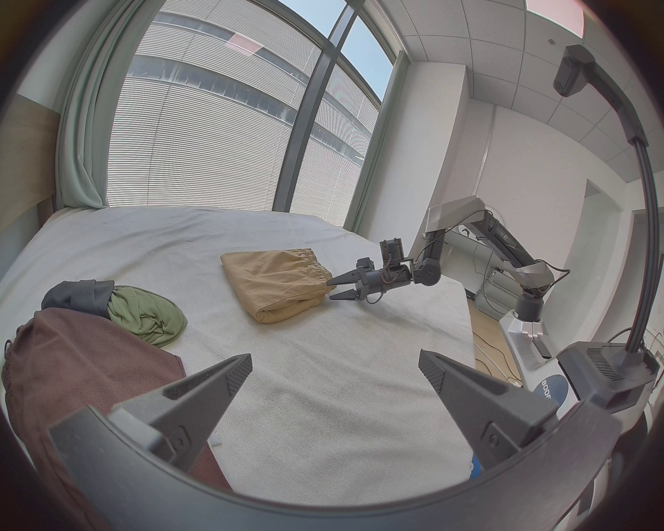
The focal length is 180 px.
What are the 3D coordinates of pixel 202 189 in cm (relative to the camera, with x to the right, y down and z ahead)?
(-86.4, -51.1, 98.4)

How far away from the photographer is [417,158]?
177.1 centimetres

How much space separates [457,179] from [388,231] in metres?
1.370

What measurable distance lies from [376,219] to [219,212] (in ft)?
5.827

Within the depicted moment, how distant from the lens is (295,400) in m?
0.200

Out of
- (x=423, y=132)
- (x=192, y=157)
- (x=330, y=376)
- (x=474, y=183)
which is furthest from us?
(x=474, y=183)

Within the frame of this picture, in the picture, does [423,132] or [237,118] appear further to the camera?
[423,132]

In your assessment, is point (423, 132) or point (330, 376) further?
point (423, 132)

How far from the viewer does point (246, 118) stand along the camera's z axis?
96.9 centimetres

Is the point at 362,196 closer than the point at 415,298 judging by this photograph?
No

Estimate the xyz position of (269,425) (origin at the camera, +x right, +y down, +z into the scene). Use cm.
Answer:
(-7.3, 18.7, 16.1)

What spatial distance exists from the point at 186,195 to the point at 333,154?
138.1 centimetres

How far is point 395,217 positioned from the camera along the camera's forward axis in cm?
205.7

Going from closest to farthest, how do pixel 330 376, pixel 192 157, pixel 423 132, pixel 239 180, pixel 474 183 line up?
pixel 330 376 → pixel 192 157 → pixel 239 180 → pixel 423 132 → pixel 474 183

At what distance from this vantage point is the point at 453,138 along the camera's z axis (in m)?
1.626

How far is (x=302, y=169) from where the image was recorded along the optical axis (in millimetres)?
1487

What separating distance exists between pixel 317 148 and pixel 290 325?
5.486 feet

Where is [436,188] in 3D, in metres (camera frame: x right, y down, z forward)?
(1.248, -0.920, 1.843)

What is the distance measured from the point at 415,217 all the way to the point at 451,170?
104.7 centimetres

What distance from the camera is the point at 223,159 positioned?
1.004 meters

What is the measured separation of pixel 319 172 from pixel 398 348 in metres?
1.714

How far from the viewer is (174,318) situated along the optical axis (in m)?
0.213

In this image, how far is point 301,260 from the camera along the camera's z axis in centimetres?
48.4
